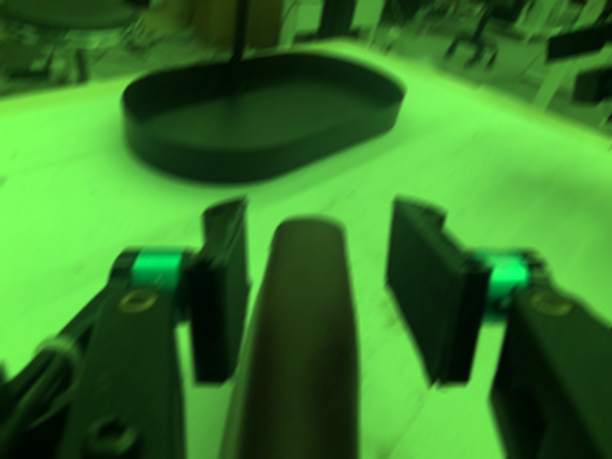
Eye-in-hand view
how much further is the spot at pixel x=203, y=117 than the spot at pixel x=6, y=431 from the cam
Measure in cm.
32.3

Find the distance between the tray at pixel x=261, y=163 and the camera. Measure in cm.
29.7

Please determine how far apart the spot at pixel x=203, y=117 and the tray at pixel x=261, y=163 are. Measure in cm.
11.4

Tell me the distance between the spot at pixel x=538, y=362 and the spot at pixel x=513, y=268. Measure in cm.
2.7

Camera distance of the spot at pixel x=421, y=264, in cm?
9.5

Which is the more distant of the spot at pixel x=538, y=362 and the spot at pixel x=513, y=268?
spot at pixel x=513, y=268

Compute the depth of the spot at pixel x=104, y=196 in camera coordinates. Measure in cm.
26.7

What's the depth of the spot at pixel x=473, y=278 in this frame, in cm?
7.9

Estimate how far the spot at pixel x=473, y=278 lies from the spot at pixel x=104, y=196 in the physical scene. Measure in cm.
25.1

